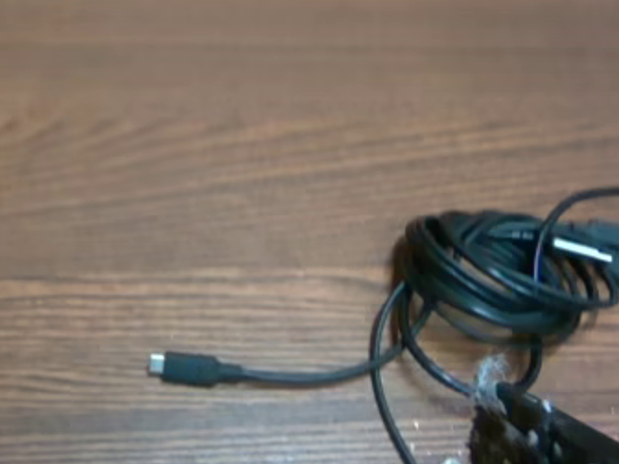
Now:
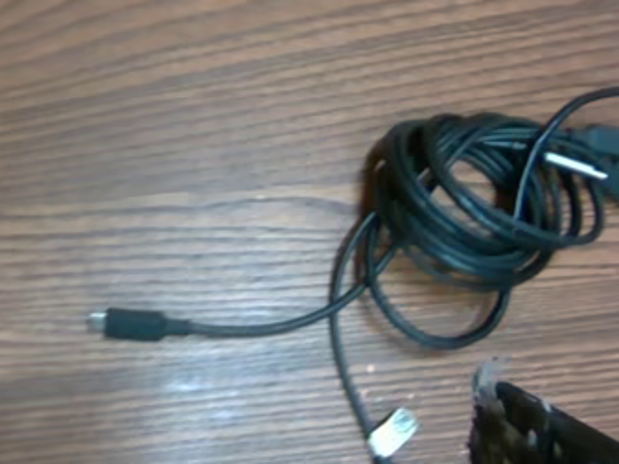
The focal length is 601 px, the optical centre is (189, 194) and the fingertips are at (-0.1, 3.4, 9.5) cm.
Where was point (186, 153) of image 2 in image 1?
[234, 240]
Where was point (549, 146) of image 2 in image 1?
[554, 233]
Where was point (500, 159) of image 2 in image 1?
[513, 249]
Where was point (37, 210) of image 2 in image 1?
[105, 276]
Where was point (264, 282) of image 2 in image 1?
[308, 343]
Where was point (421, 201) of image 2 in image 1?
[446, 266]
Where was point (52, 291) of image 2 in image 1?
[115, 341]
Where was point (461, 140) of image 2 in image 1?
[473, 227]
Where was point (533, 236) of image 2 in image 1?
[554, 296]
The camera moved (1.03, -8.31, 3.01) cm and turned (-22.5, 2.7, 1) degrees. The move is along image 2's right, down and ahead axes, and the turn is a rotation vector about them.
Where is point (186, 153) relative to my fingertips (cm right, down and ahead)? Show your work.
Match in image 1: (234, 240)
Lens distortion: small
Without the rotation = (234, 240) rotated by (22.5, -2.7, -1) degrees = (205, -3)
Parallax in y = -3 − 153 = -156 px
Pixels from centre = -3 − 194 = -197 px
Depth = (focal length × move down − pixels from centre × move ahead) / parallax = (601 × (-8.31) − (-197) × 3.01) / (-156) = (-4994.31 − (-592.97)) / (-156) = -4401.34 / (-156) = 28.2 cm
Right of the camera = (x − centre x) × depth / focal length = (186 − 189) × 28.2 / 601 = -0.1 cm
Down from the camera = (y − centre y) × depth / focal length = (153 − 194) × 28.2 / 601 = -1.9 cm
Offset = (right, down, depth) − fingertips = (-0.1, -1.9, 28.2) − (-0.1, 3.4, 9.5) = (0.0, -5.3, 18.7) cm
If I closed now, would that point be between the fingertips? no
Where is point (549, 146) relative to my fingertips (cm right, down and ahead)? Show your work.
Match in image 1: (554, 233)
Lens distortion: small
Without the rotation = (554, 233) rotated by (22.5, -2.7, -1) degrees = (533, -15)
Parallax in y = -15 − 146 = -161 px
Pixels from centre = -15 − 194 = -209 px
Depth = (focal length × move down − pixels from centre × move ahead) / parallax = (601 × (-8.31) − (-209) × 3.01) / (-161) = (-4994.31 − (-629.09)) / (-161) = -4365.22 / (-161) = 27.1 cm
Right of the camera ≈ 16.4 cm
Down from the camera ≈ -2.2 cm
Offset = (right, down, depth) − fingertips = (16.4, -2.2, 27.1) − (-0.1, 3.4, 9.5) = (16.5, -5.6, 17.6) cm
If I closed now, would that point be between the fingertips? no
